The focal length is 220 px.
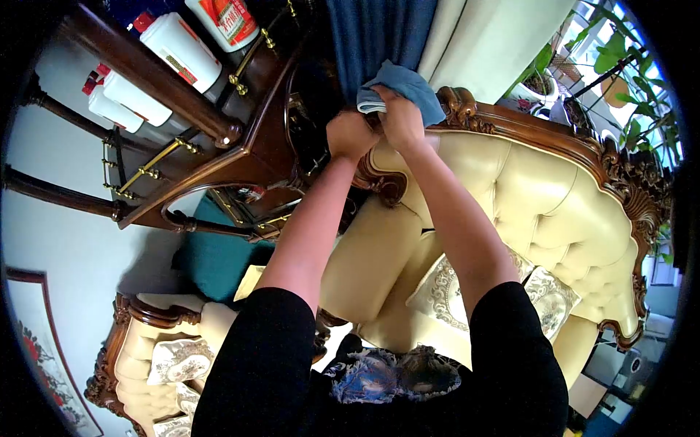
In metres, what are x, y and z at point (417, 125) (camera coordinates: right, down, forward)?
(0.128, -0.161, 0.360)

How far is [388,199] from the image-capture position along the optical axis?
732 mm

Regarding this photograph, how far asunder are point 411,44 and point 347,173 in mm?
282

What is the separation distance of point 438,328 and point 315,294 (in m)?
0.68

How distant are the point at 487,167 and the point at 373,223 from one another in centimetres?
40.9

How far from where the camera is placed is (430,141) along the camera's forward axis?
0.52 metres

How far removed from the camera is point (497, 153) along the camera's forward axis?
52.3cm

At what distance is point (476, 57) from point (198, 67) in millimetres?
513

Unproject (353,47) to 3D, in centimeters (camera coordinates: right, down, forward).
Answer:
(1.6, -34.5, 35.9)

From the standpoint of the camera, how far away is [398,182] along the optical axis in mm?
646

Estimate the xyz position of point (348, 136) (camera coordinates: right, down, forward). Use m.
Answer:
(0.005, -0.154, 0.414)

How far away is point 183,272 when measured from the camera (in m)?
0.90

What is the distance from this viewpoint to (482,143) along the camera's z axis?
516mm

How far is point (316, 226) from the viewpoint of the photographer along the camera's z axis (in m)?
0.31

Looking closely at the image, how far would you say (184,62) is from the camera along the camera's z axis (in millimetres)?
194

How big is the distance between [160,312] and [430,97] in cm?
116.2

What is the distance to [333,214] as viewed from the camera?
342mm
